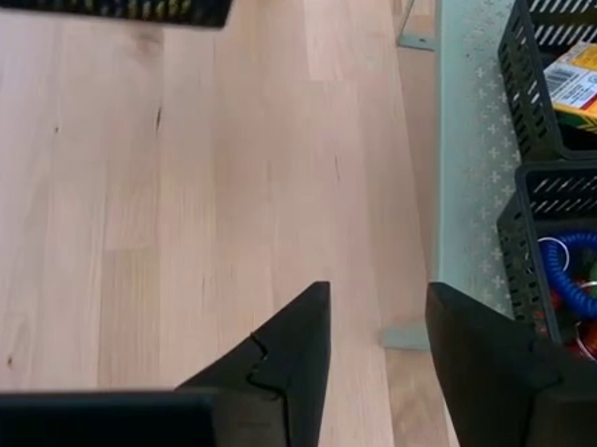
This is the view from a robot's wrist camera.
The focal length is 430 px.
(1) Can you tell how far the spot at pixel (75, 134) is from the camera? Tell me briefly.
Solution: That's 16 inches.
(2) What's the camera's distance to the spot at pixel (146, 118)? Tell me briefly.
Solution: Around 17 inches.
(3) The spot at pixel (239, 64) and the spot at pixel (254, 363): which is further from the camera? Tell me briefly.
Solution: The spot at pixel (239, 64) is deeper.
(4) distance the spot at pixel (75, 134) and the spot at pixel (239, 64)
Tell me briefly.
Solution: I get 6 inches.
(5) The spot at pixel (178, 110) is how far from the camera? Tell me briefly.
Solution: Its depth is about 17 inches.
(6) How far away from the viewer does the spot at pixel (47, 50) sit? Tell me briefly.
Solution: About 17 inches from the camera.
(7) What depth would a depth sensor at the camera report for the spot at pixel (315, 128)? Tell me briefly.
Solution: Looks like 17 inches.
